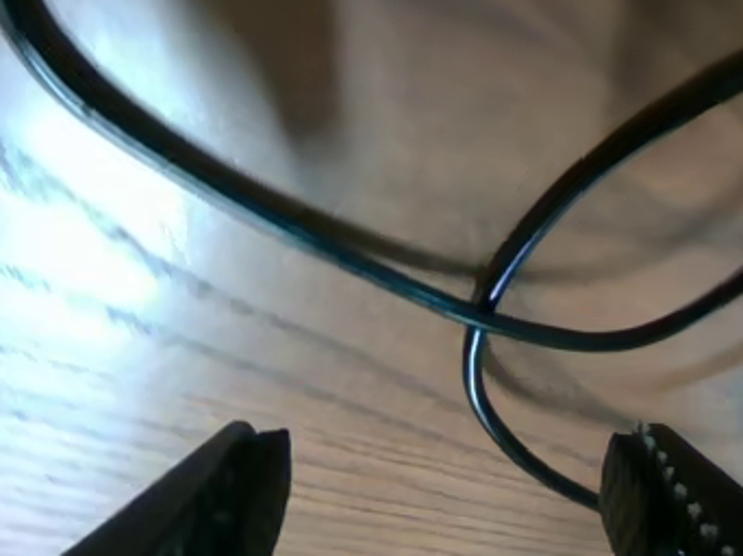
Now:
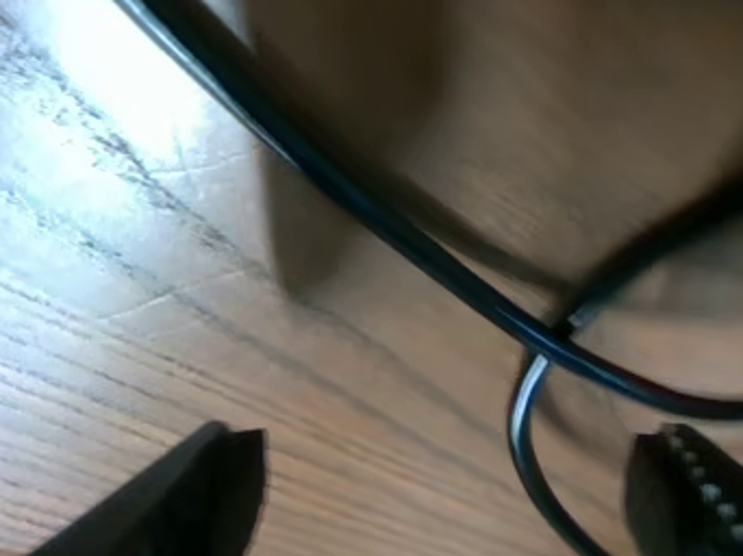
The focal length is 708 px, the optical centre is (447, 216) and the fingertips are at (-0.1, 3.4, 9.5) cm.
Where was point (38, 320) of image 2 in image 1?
[83, 385]
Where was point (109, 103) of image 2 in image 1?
[107, 203]
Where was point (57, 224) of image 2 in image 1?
[85, 304]
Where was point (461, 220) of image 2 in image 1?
[387, 237]
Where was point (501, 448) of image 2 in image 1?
[474, 421]
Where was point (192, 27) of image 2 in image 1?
[159, 139]
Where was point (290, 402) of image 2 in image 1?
[294, 416]
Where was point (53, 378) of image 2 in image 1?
[102, 434]
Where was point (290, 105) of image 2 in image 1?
[238, 180]
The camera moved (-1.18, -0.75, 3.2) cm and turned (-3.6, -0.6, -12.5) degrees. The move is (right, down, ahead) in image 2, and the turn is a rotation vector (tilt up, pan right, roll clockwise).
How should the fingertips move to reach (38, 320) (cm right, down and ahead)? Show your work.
Same point in image 1: (83, 385)
Lens distortion: small
Without the rotation = (83, 385) rotated by (3.6, 0.6, 12.5) degrees = (73, 258)
Parallax in y = 258 − 320 = -62 px
Pixels from centre = 258 − 216 = 42 px
Depth = (focal length × move down − pixels from centre × move ahead) / parallax = (708 × (-0.75) − 42 × 3.2) / (-62) = (-531 − 134.4) / (-62) = -665.4 / (-62) = 10.7 cm
Right of the camera = (x − centre x) × depth / focal length = (38 − 447) × 10.7 / 708 = -6.2 cm
Down from the camera = (y − centre y) × depth / focal length = (320 − 216) × 10.7 / 708 = 1.6 cm
Offset = (right, down, depth) − fingertips = (-6.2, 1.6, 10.7) − (-0.1, 3.4, 9.5) = (-6.1, -1.8, 1.2) cm
Between the fingers? no
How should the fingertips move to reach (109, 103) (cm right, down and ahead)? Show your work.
Same point in image 1: (107, 203)
Lens distortion: small
Without the rotation = (107, 203) rotated by (3.6, 0.6, 12.5) degrees = (130, 86)
Parallax in x = 130 − 109 = 21 px
Pixels from centre = 130 − 447 = -317 px
Depth = (focal length × move right − pixels from centre × move ahead) / parallax = (708 × (-1.18) − (-317) × 3.2) / 21 = (-835.44 − (-1014.4)) / 21 = 178.96 / 21 = 8.5 cm
Right of the camera = (x − centre x) × depth / focal length = (109 − 447) × 8.5 / 708 = -4.1 cm
Down from the camera = (y − centre y) × depth / focal length = (103 − 216) × 8.5 / 708 = -1.4 cm
Offset = (right, down, depth) − fingertips = (-4.1, -1.4, 8.5) − (-0.1, 3.4, 9.5) = (-4.0, -4.8, -1.0) cm
Between the fingers? no
